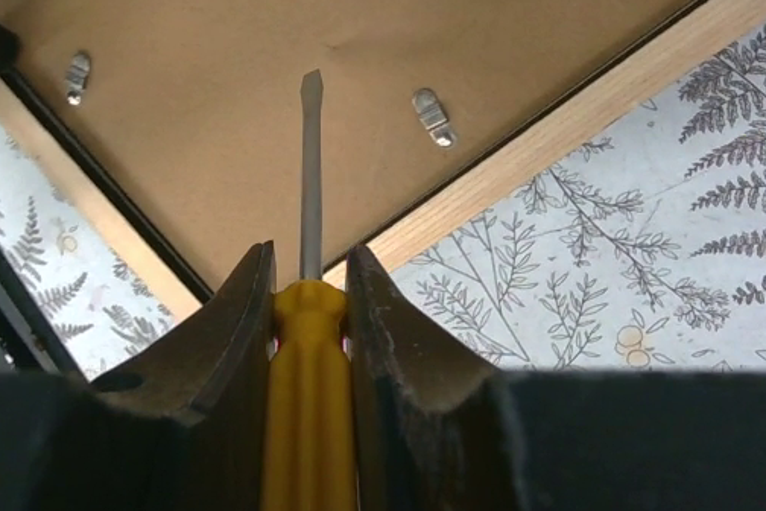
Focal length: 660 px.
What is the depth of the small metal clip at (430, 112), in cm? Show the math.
Physical size ≈ 2.3 cm
Edges: (419, 90), (448, 147)
Size in the image = sqrt((448 - 419)^2 + (147 - 90)^2) = 64 px
Distance = focal length * physical size / size in the image = 660 * 2.3 / 64 = 23.7 cm
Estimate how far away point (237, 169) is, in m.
0.258
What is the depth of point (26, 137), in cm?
26.9
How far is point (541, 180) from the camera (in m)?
0.240
